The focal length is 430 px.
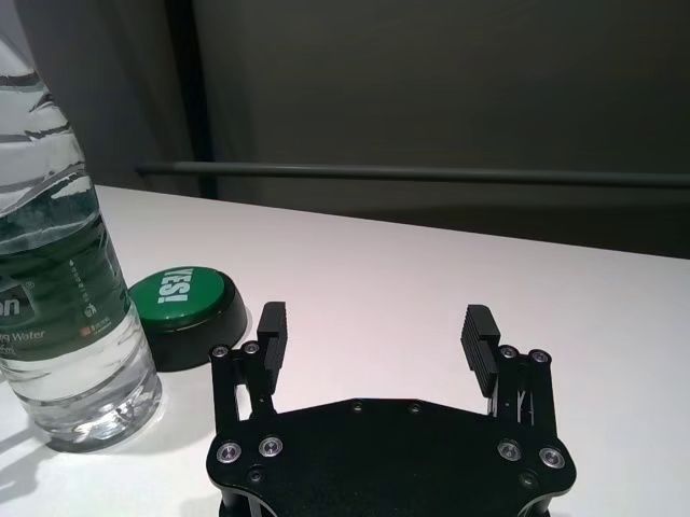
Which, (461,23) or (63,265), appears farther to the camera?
(461,23)

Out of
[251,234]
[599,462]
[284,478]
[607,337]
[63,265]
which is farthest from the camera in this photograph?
[251,234]

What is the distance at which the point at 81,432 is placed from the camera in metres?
0.221

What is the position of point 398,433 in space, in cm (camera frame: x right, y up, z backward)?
(1.3, -4.3, -10.6)

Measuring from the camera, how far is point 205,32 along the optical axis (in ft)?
2.676

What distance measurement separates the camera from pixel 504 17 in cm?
64.7

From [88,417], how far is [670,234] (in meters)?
0.912

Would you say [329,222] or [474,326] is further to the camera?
[329,222]

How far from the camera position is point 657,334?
0.308 m

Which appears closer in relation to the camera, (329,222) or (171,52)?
(329,222)

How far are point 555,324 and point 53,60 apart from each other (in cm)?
68.3

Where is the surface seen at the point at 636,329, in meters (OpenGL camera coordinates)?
(0.215, -0.049, -0.313)

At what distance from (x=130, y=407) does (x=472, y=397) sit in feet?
0.646

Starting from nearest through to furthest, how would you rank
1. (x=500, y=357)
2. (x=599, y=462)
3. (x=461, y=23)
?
(x=500, y=357), (x=599, y=462), (x=461, y=23)

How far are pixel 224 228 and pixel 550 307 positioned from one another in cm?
32.8

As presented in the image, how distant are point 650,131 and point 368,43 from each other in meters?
0.487

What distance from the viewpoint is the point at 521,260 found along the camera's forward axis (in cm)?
40.4

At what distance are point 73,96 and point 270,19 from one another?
0.356m

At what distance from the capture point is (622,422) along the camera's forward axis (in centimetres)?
24.4

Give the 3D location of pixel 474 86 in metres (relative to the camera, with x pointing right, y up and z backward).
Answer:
(0.216, 0.299, -0.716)

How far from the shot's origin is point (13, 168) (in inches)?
6.13

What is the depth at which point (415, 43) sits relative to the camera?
0.703 meters

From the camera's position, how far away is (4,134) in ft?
0.497
